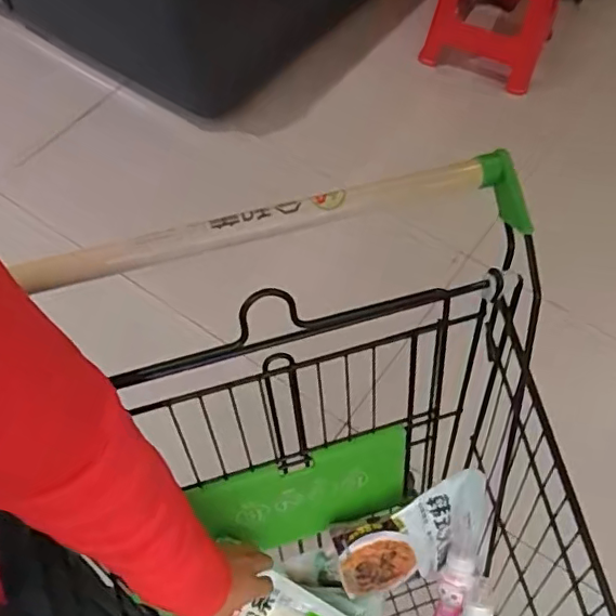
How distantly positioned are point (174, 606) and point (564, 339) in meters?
1.46

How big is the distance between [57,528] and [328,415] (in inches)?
11.37

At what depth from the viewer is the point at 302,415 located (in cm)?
61.4

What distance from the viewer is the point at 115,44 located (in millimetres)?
1847

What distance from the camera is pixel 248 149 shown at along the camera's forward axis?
183.3cm

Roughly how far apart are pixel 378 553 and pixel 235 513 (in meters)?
0.19

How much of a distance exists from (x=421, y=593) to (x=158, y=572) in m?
0.50

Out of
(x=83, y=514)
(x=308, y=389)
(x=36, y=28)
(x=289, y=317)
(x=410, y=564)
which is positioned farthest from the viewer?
(x=36, y=28)

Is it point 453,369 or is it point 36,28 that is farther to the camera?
point 36,28

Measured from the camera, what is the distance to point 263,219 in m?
0.55

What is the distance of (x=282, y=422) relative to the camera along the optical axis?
61.4cm

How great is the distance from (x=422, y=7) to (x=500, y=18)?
10.30 inches

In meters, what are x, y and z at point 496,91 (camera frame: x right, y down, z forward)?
(0.597, -0.673, 1.962)

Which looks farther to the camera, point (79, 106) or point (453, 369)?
point (79, 106)

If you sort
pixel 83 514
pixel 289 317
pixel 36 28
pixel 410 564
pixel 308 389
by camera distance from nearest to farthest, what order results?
pixel 83 514, pixel 289 317, pixel 308 389, pixel 410 564, pixel 36 28

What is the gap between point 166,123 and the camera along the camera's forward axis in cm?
189.4

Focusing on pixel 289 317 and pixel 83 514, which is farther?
pixel 289 317

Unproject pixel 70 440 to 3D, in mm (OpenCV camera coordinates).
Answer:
(-139, 79, 361)

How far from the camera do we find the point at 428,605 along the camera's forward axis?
0.83 m

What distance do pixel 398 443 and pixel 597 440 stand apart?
131.2 cm

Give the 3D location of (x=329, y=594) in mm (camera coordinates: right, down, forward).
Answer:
(30, 386, 787)

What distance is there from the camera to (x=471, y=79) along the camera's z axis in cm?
198.2

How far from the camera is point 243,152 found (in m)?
1.83
